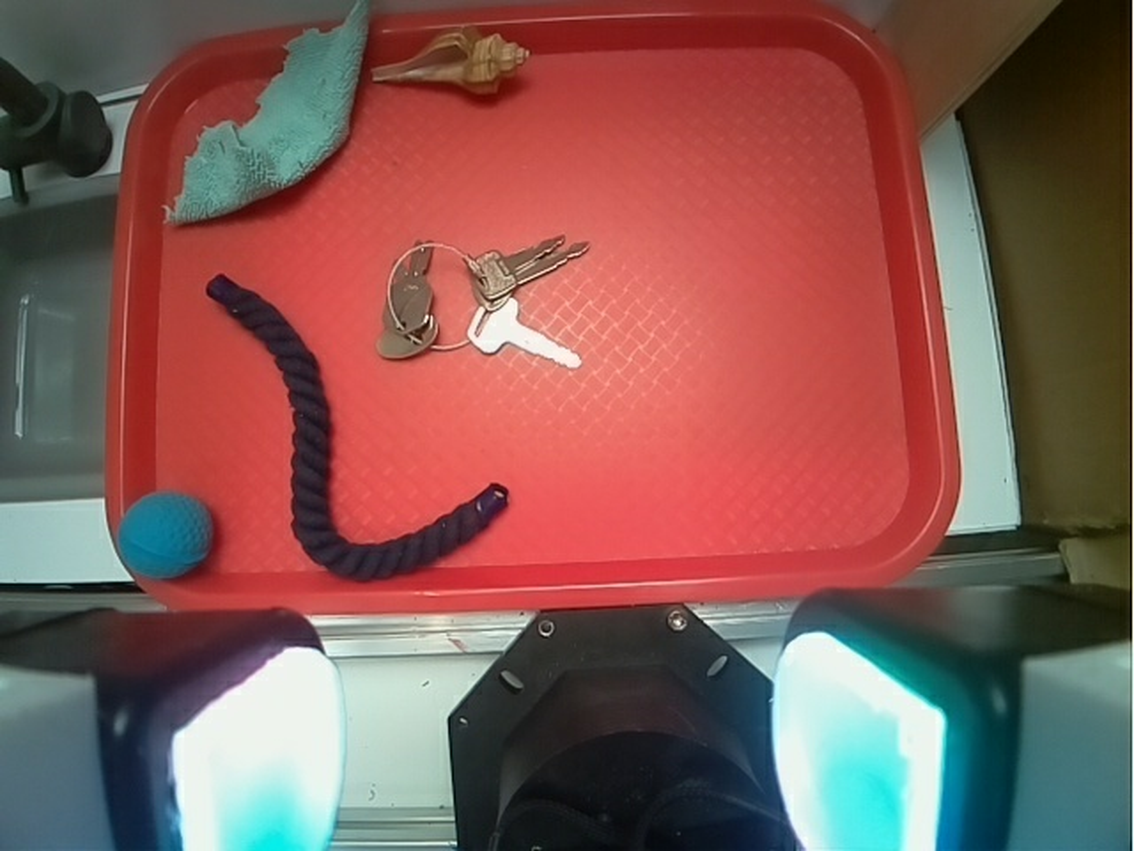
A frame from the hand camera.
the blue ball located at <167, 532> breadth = 4.0 centimeters
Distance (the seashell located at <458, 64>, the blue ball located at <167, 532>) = 26.0 centimeters
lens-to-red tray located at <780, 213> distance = 28.3 centimeters
